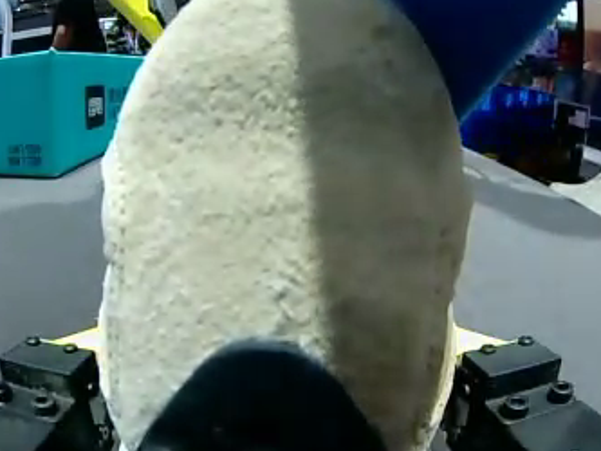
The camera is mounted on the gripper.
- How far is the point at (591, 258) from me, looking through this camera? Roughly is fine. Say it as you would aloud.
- twenty-four centimetres
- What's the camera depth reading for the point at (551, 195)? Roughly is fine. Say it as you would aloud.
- forty centimetres
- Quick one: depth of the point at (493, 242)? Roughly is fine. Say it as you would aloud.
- twenty-seven centimetres
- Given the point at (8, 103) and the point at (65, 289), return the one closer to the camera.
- the point at (65, 289)
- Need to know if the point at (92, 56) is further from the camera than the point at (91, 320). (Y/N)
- Y
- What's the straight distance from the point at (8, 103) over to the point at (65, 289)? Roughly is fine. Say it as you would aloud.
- twenty-nine centimetres
